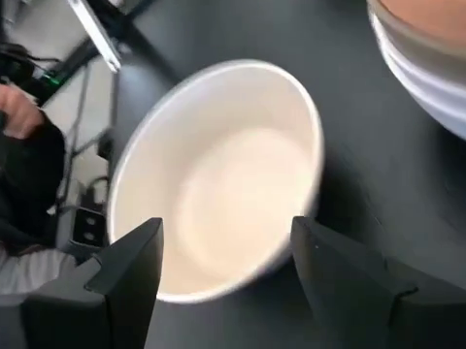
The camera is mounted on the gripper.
**Question:** Is the closest approach of the TCP's axis to the bowl near (219, 168) within 3 cm?
**Answer:** no

**Question:** By how much should the gripper move forward to bring its tips level with the bowl near (219, 168)? I need it in cm. Just the number.
**Answer:** 18

